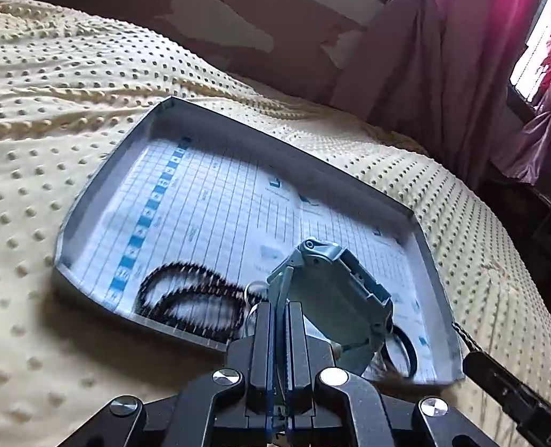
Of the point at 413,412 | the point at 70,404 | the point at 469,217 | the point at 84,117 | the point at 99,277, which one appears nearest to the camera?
the point at 413,412

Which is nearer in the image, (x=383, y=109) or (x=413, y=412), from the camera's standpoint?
(x=413, y=412)

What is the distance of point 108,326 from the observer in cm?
16.4

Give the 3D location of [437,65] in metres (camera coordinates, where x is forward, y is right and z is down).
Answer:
(0.910, 0.543, -0.536)

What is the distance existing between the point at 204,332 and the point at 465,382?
0.274 m

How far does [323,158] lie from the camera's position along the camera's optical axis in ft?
1.432

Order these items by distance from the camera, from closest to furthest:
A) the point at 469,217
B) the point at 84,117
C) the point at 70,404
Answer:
the point at 70,404, the point at 84,117, the point at 469,217

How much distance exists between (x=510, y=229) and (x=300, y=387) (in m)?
1.304

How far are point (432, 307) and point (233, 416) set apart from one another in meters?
0.326

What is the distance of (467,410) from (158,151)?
0.399 m

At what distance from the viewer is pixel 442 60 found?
903mm

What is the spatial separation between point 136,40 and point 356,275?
50.2 centimetres

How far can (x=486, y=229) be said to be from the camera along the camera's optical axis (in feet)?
1.848

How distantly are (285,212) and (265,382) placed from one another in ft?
0.868

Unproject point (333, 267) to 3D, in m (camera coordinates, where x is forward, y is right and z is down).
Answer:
(0.129, 0.023, 0.018)

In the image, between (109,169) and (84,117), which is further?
(84,117)

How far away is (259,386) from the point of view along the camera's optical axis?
7.2cm

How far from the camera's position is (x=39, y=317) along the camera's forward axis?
14.5 centimetres

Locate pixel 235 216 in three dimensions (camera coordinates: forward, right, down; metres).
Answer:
(0.289, -0.036, -0.006)

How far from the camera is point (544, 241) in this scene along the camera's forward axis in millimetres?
952

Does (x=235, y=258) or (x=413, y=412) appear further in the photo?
(x=235, y=258)

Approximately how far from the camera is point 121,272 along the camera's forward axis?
20.3 centimetres

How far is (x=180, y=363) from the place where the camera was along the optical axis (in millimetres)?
175
